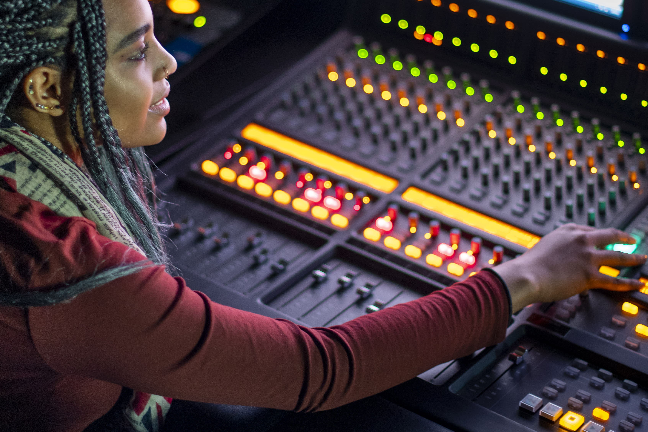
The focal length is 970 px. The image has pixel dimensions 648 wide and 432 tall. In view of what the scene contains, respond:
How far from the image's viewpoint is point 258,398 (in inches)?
46.5

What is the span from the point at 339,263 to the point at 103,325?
52 cm

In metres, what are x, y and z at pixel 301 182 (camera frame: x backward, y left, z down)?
(-1.67, 0.04, -0.06)

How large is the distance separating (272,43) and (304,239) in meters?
0.64

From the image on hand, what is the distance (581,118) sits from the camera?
5.64 ft

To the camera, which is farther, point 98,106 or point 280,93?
point 280,93

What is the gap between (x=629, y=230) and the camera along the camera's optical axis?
4.91ft

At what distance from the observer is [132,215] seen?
1.39 m

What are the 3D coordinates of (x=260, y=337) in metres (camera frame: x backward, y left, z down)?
(-1.18, 0.08, 0.15)

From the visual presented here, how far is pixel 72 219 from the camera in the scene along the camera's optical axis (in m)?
1.16

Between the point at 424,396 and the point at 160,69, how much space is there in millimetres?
553

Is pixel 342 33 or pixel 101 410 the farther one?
pixel 342 33

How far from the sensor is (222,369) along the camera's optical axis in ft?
3.77

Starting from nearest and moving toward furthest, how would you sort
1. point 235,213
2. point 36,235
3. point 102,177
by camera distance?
1. point 36,235
2. point 102,177
3. point 235,213

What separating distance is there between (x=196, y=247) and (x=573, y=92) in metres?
0.73

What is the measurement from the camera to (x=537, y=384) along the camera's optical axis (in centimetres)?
130

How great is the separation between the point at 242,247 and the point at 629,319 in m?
0.60

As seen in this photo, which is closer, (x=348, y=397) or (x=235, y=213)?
(x=348, y=397)

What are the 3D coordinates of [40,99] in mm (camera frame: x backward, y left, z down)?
(-1174, 346, -142)

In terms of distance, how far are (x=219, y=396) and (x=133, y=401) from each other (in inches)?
10.3

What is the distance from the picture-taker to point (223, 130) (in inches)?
70.2

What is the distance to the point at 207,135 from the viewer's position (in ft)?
5.83

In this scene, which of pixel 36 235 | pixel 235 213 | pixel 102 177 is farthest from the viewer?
pixel 235 213
